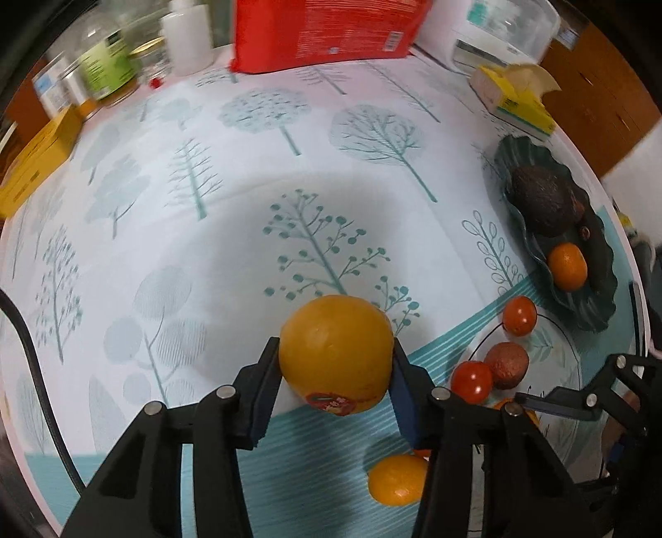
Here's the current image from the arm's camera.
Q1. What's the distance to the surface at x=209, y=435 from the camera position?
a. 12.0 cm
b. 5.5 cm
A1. b.

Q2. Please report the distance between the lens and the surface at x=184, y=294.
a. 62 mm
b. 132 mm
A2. b.

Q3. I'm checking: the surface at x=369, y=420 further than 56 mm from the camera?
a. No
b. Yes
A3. b.

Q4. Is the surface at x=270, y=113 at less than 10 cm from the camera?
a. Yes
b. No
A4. b.

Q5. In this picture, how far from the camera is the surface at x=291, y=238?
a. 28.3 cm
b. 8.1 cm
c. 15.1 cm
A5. c.

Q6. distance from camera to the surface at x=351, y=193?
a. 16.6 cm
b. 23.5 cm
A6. a.

